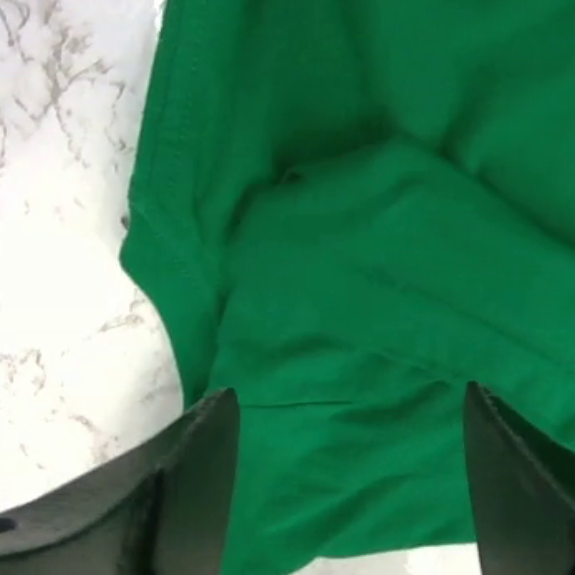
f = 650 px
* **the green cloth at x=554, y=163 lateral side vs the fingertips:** Right.
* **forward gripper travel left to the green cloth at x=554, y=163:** 8.7 cm.
